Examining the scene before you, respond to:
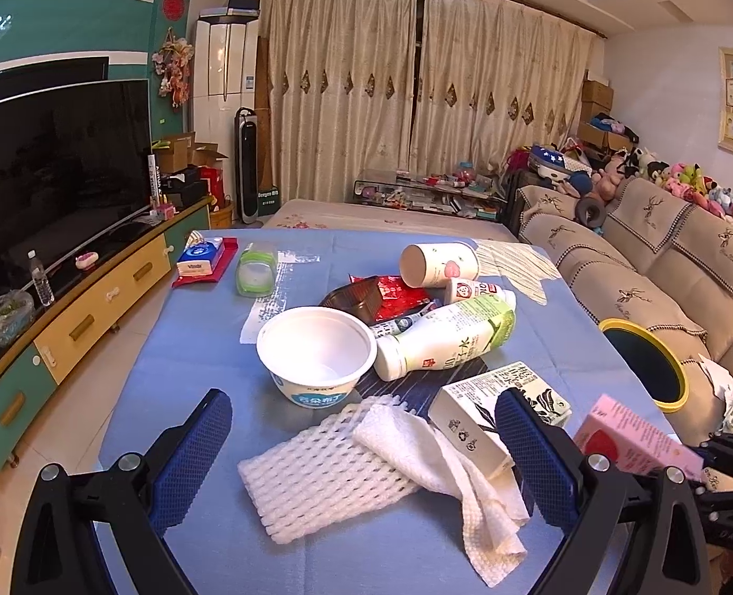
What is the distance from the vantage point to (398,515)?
0.19 metres

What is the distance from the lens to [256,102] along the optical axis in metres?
2.25

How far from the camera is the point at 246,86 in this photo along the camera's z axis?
2.04 meters

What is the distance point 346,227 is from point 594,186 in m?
1.91

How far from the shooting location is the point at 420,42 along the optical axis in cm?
213.6

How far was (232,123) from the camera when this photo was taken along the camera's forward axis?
2.14 meters

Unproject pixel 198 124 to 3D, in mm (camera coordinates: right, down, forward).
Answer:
(-1289, -1352, 2013)

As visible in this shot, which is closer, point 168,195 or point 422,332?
point 422,332

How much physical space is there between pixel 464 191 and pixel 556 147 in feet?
3.47

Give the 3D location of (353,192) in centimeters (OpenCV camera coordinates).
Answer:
(-11.4, -94.9, 283.5)

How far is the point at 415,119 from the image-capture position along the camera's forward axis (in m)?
2.58

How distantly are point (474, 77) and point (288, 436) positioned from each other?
3036 millimetres

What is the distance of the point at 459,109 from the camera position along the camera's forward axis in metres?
2.47

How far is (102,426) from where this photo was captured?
821 millimetres

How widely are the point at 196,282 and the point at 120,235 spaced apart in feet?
4.71

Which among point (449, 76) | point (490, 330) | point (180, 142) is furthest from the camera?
point (449, 76)

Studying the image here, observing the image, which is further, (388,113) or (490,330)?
(388,113)

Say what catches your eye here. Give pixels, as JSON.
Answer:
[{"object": "sofa", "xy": [652, 273]}]
